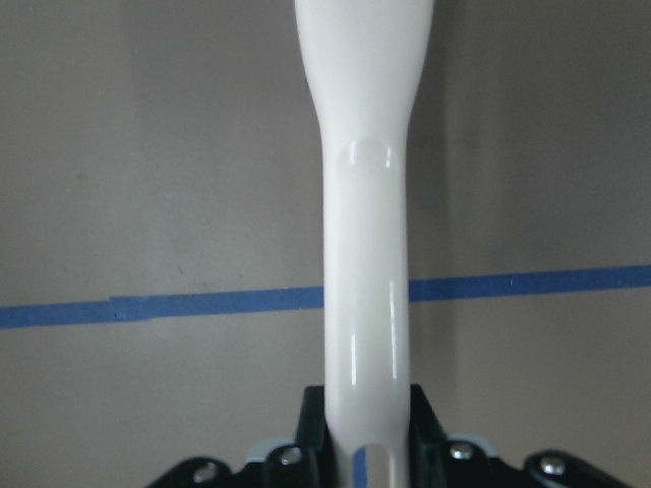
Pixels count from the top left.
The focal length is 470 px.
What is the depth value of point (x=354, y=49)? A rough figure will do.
0.13 m
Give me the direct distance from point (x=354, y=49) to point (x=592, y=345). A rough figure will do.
0.17 m
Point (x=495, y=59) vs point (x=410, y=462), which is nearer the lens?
point (x=410, y=462)
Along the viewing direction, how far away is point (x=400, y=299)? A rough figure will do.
0.13 m
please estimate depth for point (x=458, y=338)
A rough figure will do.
0.21 m
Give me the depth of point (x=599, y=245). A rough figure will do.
0.20 m
